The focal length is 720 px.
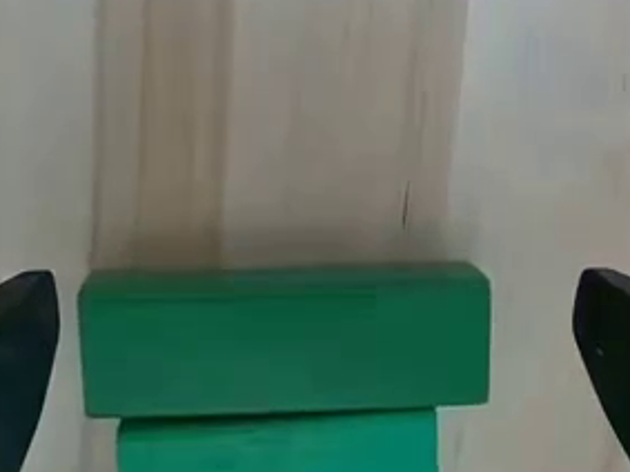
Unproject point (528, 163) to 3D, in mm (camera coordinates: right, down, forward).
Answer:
(42, -14, 145)

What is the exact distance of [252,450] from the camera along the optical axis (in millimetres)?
136

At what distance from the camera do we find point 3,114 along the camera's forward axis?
0.13 m

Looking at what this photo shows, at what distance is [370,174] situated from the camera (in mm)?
143

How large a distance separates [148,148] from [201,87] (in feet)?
0.05

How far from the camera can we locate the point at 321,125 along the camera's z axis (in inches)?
5.49

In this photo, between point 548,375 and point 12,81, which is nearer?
point 12,81

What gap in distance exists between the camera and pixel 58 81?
0.435ft

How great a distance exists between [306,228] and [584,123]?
0.191 ft

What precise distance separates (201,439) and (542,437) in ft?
0.24

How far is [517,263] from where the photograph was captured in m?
0.15

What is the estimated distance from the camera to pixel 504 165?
0.14 metres

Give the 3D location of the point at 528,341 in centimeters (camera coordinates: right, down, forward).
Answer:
(4.3, 2.1, 15.3)

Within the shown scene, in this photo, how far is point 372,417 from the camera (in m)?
0.14

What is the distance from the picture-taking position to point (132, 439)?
134 mm

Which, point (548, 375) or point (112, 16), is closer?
point (112, 16)

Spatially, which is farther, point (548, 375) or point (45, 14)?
point (548, 375)

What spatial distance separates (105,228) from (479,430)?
88 mm

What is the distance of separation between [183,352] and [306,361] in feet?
0.07

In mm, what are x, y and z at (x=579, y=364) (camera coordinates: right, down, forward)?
(54, 26, 155)
